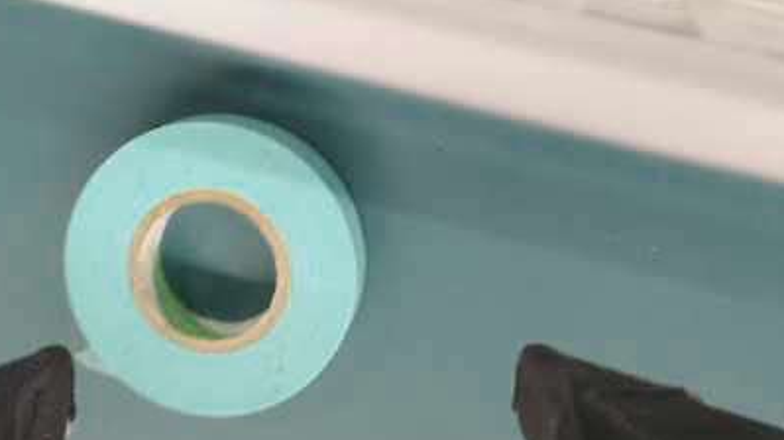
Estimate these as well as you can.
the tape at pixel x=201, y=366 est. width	5.4 cm
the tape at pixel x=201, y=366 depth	22.9 cm
